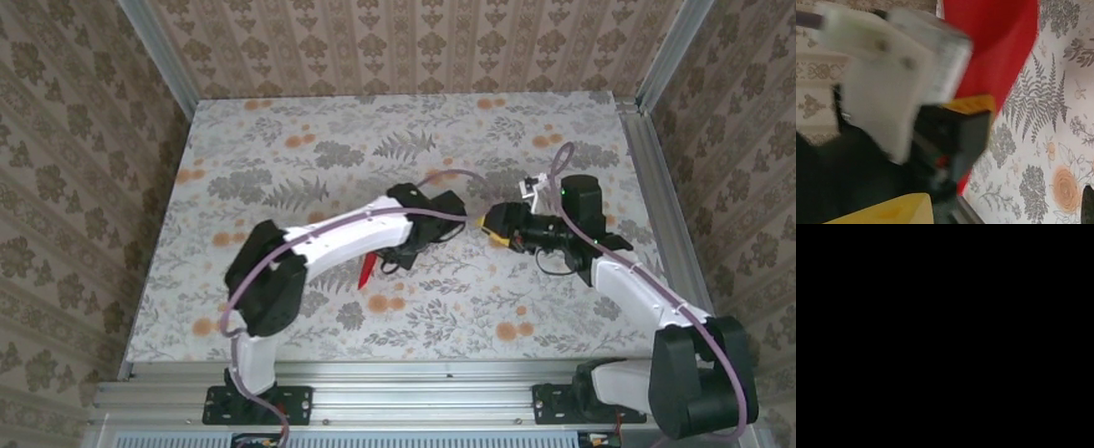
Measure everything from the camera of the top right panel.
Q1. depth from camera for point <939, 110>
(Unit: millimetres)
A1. Roughly 236 millimetres from the viewpoint.

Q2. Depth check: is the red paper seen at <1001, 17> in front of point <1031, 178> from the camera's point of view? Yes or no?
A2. yes

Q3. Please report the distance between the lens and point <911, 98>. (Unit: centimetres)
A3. It's roughly 18.9 centimetres from the lens.

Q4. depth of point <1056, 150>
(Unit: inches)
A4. Depth: 14.2 inches.

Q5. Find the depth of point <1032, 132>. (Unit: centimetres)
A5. 40.1 centimetres or so.

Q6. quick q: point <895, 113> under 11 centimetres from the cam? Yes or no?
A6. no

